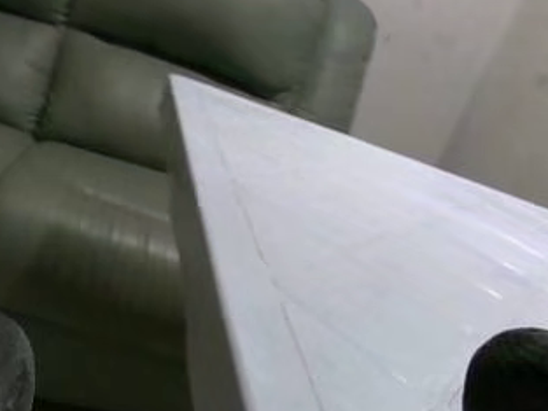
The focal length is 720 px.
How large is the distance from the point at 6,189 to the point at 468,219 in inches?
24.96

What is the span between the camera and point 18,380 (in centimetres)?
8.9

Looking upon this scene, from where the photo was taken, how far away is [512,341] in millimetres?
98

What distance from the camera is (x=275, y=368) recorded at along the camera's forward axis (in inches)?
11.28

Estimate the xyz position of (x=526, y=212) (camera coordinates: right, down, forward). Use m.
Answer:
(0.302, 0.011, 0.893)

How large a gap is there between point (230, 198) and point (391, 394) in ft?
0.708

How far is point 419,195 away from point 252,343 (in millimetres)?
480

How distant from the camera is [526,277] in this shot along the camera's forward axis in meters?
0.616

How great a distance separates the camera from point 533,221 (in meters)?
0.851

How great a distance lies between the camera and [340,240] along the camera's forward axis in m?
0.500

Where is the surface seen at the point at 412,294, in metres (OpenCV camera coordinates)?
(0.086, 0.056, 0.452)

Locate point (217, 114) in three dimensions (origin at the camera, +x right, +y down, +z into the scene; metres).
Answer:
(-0.055, -0.088, 0.709)

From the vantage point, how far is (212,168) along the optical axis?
1.768 ft

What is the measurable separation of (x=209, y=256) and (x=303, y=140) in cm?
39.7

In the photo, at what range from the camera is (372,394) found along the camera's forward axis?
0.988 feet

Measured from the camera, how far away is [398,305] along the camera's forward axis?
423 mm
